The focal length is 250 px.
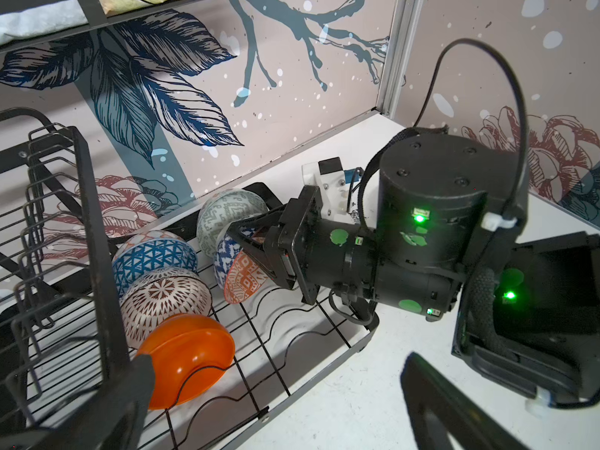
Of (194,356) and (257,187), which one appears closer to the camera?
(194,356)

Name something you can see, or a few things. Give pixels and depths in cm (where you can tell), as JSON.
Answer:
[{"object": "plain orange bowl", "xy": [188, 355], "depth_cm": 28.8}, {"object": "orange-white patterned bowl", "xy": [245, 278], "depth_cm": 31.2}, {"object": "grey-green bowl", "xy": [231, 215]}, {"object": "radial-patterned bowl", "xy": [165, 302], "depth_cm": 29.3}, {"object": "dark blue geometric bowl", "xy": [154, 259], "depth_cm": 31.2}]

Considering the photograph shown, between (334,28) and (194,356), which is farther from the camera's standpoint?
(334,28)

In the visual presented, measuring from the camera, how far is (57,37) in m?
0.197

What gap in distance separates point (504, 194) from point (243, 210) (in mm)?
326

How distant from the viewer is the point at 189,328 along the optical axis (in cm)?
25.9

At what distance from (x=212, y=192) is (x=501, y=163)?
1.713ft

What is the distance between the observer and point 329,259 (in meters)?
0.211

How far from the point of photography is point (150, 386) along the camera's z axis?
90mm

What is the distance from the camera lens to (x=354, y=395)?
318 millimetres

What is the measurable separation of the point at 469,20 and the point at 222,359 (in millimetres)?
699

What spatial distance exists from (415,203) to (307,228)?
0.096 metres

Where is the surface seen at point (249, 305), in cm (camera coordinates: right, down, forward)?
(-7.3, 10.6, 36.0)

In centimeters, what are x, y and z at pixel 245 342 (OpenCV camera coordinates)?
(-7.3, 14.4, 33.1)

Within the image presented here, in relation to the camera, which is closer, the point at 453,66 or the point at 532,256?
the point at 532,256

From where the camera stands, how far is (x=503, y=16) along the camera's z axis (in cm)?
47.6

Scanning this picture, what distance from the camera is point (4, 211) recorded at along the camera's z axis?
351mm

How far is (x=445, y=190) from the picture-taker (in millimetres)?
133
